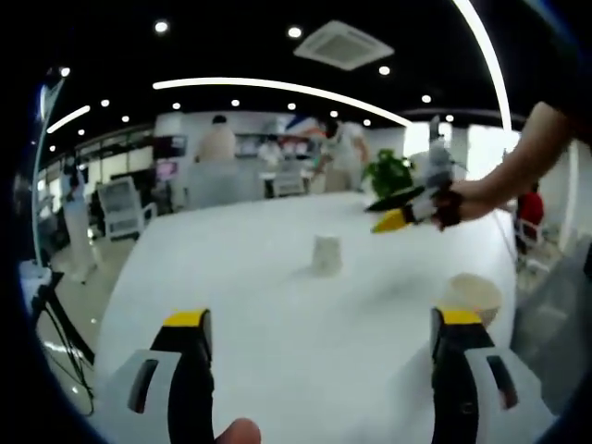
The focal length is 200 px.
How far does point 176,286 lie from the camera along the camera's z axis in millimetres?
316

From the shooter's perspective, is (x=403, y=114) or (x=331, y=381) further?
(x=403, y=114)

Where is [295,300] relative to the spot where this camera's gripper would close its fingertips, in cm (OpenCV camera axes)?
(-3.3, 7.4, 19.7)

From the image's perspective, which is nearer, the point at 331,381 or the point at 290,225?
the point at 331,381

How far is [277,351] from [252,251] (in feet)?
1.040

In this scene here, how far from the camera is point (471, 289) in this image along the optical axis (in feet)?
0.529

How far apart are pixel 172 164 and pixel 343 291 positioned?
3.025 m

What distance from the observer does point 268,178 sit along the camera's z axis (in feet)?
9.360

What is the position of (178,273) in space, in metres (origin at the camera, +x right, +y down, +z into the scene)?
(-0.318, 0.105, 0.362)

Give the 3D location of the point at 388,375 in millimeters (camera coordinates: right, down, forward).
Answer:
(86, 177, 176)

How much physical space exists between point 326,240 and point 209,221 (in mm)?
587

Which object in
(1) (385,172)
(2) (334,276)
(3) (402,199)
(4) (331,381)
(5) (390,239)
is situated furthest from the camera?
(1) (385,172)

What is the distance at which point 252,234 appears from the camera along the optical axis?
60.6cm

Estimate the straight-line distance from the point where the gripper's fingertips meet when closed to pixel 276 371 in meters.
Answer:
0.143

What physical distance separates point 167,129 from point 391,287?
5.524 metres

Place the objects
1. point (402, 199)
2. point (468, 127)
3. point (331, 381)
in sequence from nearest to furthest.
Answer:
point (331, 381) → point (402, 199) → point (468, 127)

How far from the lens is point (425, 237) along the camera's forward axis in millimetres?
612

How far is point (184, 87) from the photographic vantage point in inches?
116.99

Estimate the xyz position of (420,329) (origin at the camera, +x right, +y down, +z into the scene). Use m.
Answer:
(0.158, 0.156, 0.241)

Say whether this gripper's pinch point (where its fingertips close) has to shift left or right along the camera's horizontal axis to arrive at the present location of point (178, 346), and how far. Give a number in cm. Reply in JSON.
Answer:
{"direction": "left", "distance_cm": 6.0}

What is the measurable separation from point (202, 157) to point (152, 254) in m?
1.999

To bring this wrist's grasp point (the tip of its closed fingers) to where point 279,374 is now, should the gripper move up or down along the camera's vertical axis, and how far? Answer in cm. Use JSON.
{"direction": "down", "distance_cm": 12.1}

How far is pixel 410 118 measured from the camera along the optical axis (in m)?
4.967

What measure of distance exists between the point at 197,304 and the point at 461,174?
232.85 inches

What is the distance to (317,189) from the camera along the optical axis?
3307 mm

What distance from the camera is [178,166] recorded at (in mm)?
2320

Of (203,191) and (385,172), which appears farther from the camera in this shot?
(203,191)
